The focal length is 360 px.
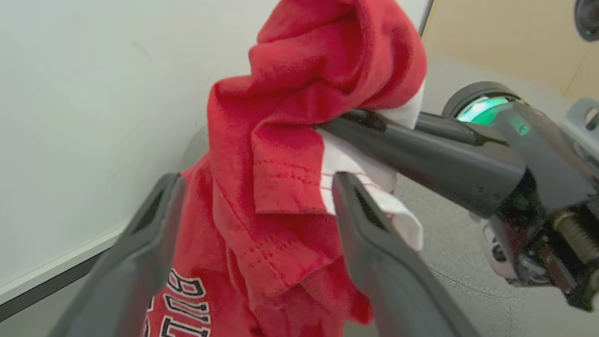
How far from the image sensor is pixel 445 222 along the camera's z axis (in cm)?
49.7

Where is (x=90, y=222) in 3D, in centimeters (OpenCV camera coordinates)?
(-39.0, 10.2, 63.8)

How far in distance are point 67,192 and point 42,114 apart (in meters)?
0.150

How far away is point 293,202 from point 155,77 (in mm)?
592

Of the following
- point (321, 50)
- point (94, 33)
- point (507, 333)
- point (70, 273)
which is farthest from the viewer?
point (70, 273)

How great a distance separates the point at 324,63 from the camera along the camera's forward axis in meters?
0.129

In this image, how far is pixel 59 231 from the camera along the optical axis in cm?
59.1

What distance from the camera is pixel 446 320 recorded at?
67mm

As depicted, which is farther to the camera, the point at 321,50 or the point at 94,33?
the point at 94,33

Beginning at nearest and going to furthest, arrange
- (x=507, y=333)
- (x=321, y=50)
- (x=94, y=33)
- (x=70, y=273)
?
1. (x=321, y=50)
2. (x=507, y=333)
3. (x=94, y=33)
4. (x=70, y=273)

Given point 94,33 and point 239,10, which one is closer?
point 94,33

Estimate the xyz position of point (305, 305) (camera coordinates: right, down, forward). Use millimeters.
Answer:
(2, 59, 161)

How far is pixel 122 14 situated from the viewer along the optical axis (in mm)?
529

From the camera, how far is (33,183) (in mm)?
516

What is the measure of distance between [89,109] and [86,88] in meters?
0.037

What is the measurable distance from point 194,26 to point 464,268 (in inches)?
22.91

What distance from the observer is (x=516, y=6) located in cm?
126.0

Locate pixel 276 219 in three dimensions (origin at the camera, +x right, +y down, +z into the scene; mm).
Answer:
(-9, 19, 135)

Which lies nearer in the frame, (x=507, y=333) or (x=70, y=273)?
(x=507, y=333)

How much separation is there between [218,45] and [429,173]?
65.6 cm

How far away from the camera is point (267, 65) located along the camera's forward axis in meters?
0.127

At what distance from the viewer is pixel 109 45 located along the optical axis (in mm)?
532

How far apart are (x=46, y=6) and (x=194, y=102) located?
0.334 metres
